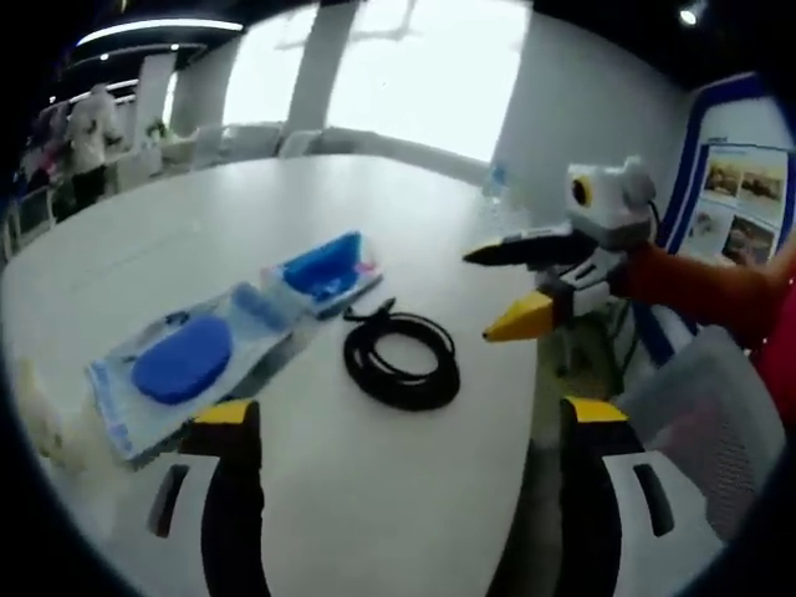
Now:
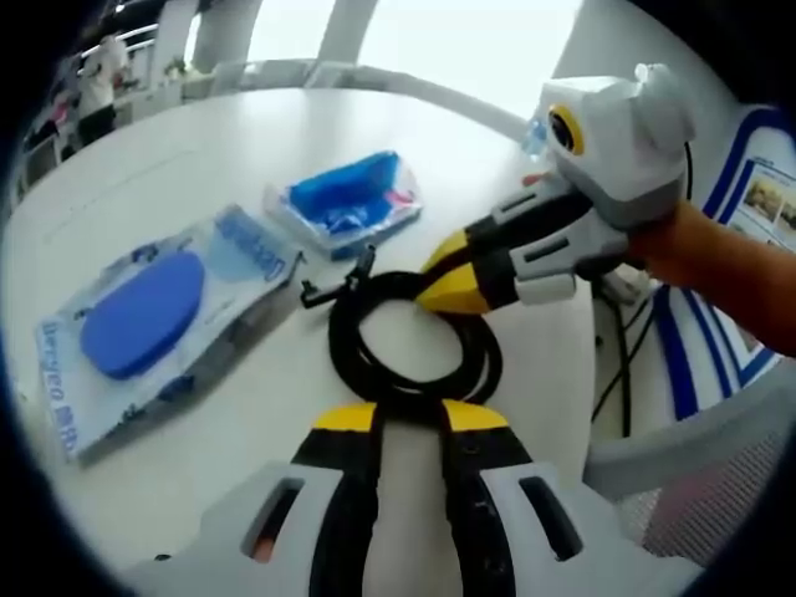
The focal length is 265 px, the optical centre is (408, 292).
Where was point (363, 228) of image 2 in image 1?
[338, 294]
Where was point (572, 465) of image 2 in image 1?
[515, 449]
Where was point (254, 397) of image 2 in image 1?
[275, 407]
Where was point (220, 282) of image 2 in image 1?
[244, 337]
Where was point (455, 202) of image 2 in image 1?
[412, 262]
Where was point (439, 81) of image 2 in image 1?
[403, 136]
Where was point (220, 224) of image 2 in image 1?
[235, 296]
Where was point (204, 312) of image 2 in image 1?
[236, 356]
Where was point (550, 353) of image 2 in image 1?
[489, 370]
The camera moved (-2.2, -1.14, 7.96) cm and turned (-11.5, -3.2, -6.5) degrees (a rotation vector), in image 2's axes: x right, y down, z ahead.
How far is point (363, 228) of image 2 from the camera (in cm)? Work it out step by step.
Match in image 1: (338, 294)
Lens distortion: small
Corrected for the turn = (338, 294) rotated by (11.5, 3.2, 6.5) degrees = (356, 233)
Shift in x = 356 - 363 = -7 px, too small to triangulate
Depth by eye ~ 20.3 cm
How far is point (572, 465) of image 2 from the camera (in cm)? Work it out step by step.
Match in image 1: (515, 449)
Lens distortion: too large to triangulate
Depth by eye ~ 12.3 cm
